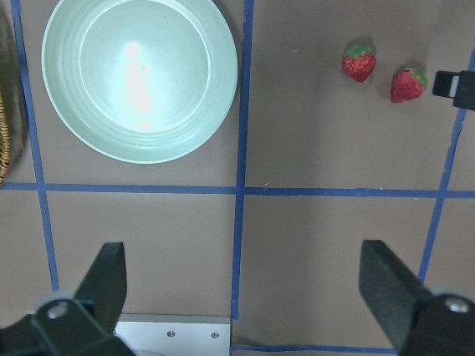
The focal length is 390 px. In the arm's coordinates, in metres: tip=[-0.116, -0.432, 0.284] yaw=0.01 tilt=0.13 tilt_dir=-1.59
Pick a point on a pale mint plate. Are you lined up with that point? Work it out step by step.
Pale mint plate: pixel (139, 57)
Spot straight below the gripper: (230, 108)
Offset right in the image ≈ -0.094 m
Offset up in the image ≈ 0.053 m
Image right, in the arm's axes = (cos(yaw), sin(yaw)) = (cos(0.01), sin(0.01)) = (1.000, 0.010)
Image up, in the arm's axes = (-sin(yaw), cos(yaw)) = (-0.010, 1.000)
Move = offset right × image right + offset up × image up = -0.094 × (1.000, 0.010) + 0.053 × (-0.010, 1.000) = (-0.095, 0.052) m
New position = tip + move = (-0.116, -0.432) + (-0.095, 0.052) = (-0.211, -0.380) m
Length of the move = √((-0.095)² + 0.052²) = 0.108 m
Lined up (within 0.02 m)? 0.108 ≥ 0.02, so no
